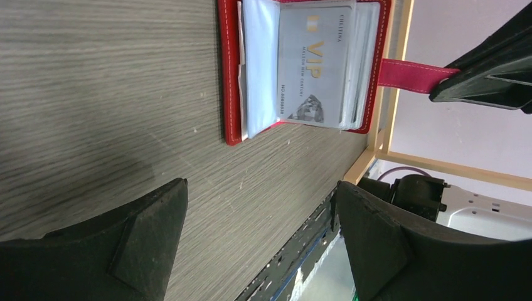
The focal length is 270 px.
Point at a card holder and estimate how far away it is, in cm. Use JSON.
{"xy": [235, 130], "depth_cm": 19.1}
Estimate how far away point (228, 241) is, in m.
0.23
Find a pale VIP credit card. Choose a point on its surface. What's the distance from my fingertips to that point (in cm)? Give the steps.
Where the fingertips would meet: at (261, 184), depth: about 14.9 cm
Pale VIP credit card: at (313, 27), depth: about 19.5 cm
Forward = object depth - fingertip depth = 19.5 - 14.9 = 4.6 cm
Right of the fingertips: about 3.7 cm
Down from the fingertips: about -10.7 cm
Distance = sqrt(forward^2 + right^2 + down^2) = sqrt(4.6^2 + 3.7^2 + (-10.7)^2) = 12.2 cm
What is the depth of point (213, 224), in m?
0.20
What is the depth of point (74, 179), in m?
0.12
